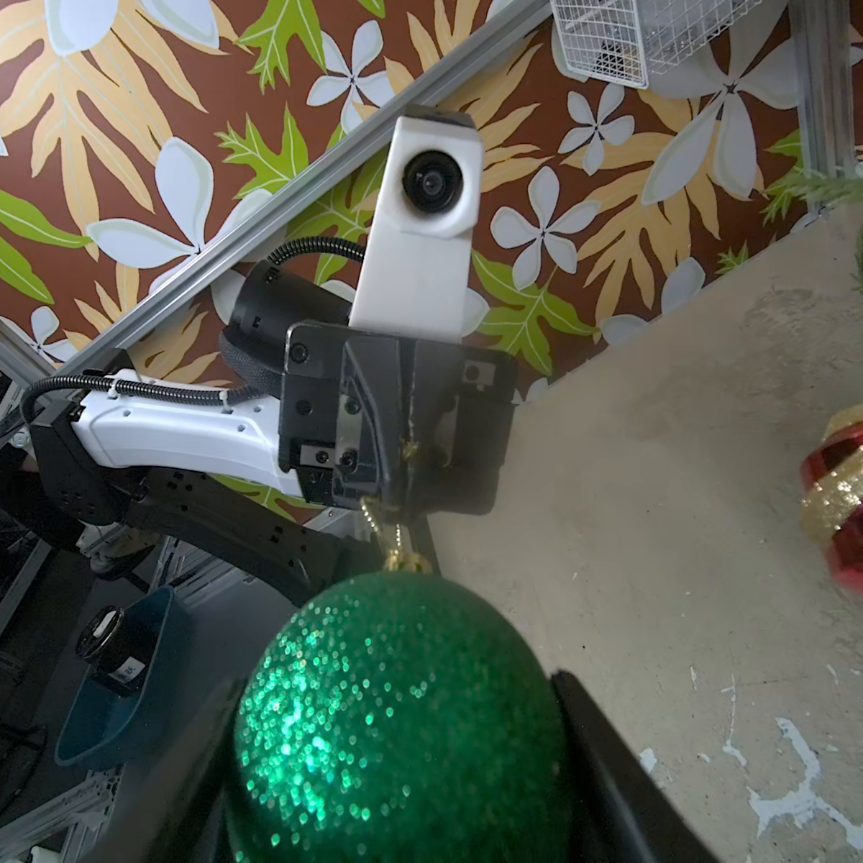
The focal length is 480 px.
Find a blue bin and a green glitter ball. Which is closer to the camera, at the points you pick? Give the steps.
Blue bin: at (113, 741), depth ≈ 65.3 cm
Green glitter ball: at (400, 735), depth ≈ 6.5 cm
Depths: 6.5 < 65.3
Answer: green glitter ball
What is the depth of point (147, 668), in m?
0.767
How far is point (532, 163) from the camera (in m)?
0.619
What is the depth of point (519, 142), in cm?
60.3
